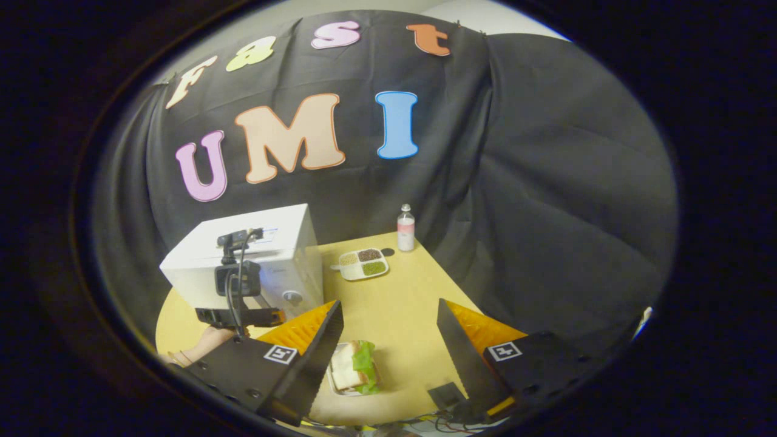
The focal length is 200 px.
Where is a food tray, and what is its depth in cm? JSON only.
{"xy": [362, 264], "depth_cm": 64.6}
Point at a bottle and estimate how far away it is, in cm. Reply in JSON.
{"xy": [405, 220], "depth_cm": 66.4}
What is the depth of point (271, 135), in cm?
49.7
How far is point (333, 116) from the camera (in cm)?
53.5
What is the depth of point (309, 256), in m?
0.452
